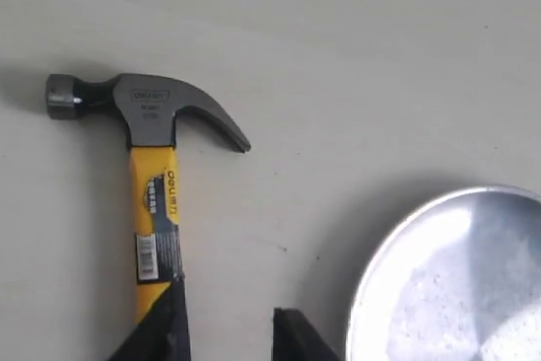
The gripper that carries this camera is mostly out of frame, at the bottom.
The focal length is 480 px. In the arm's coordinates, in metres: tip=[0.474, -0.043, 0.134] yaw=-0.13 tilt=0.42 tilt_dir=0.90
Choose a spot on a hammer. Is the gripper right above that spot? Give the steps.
Hammer: pixel (148, 103)
Where the gripper would land: (168, 275)
Offset right in the picture ≈ -0.011 m
Offset up in the picture ≈ 0.089 m
Picture right, in the arm's axes = (cos(yaw), sin(yaw)) = (cos(-0.13), sin(-0.13)) = (0.992, -0.130)
Picture up, in the arm's axes = (-sin(yaw), cos(yaw)) = (0.130, 0.992)
Move = offset right * picture right + offset up * picture up = -0.011 * (0.992, -0.130) + 0.089 * (0.130, 0.992) = (0.001, 0.090) m
New position = tip + move = (0.474, -0.043) + (0.001, 0.090) = (0.475, 0.047) m
Length of the move = sqrt(0.001^2 + 0.090^2) = 0.090 m
Lined up (within 0.02 m)? 0.090 >= 0.02, so no
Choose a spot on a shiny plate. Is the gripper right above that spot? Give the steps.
Shiny plate: pixel (443, 339)
Where the gripper would land: (168, 275)
Offset right in the picture ≈ 0.179 m
Offset up in the picture ≈ -0.047 m
Picture right, in the arm's axes = (cos(yaw), sin(yaw)) = (cos(-0.13), sin(-0.13)) = (0.992, -0.130)
Picture up, in the arm's axes = (-sin(yaw), cos(yaw)) = (0.130, 0.992)
Move = offset right * picture right + offset up * picture up = 0.179 * (0.992, -0.130) + (-0.047) * (0.130, 0.992) = (0.171, -0.070) m
New position = tip + move = (0.474, -0.043) + (0.171, -0.070) = (0.645, -0.113) m
Length of the move = sqrt(0.171^2 + (-0.070)^2) = 0.185 m
Lined up (within 0.02 m)? 0.185 >= 0.02, so no
